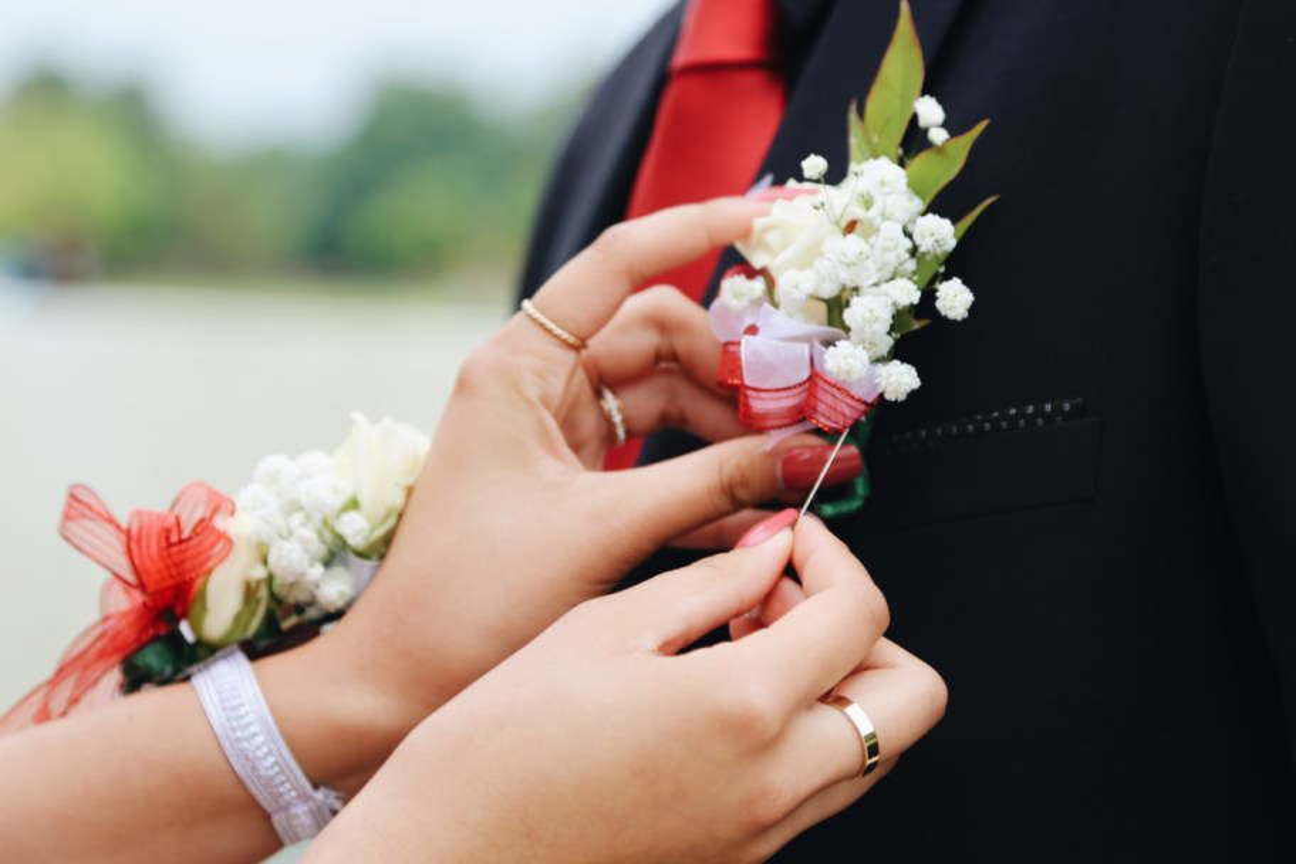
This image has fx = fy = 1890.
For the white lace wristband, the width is 17 millimetres.
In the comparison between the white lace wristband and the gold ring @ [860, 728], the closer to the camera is the gold ring.
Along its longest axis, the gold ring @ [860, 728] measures 20 millimetres.
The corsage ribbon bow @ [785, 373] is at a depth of 499 millimetres.
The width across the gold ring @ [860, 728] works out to 4 millimetres.
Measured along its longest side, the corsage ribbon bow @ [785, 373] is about 47 millimetres.
